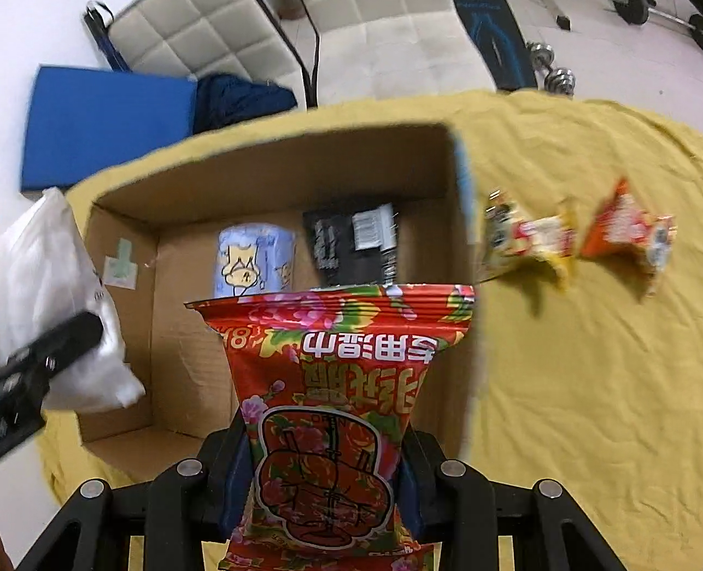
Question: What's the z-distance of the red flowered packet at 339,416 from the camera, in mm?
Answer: roughly 80 millimetres

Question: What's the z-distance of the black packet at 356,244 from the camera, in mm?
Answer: roughly 272 millimetres

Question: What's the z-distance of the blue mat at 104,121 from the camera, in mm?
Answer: roughly 530 millimetres

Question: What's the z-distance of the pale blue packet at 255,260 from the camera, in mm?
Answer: roughly 281 millimetres

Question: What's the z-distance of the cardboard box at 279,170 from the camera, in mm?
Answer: roughly 263 millimetres

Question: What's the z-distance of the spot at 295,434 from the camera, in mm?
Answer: roughly 82 millimetres

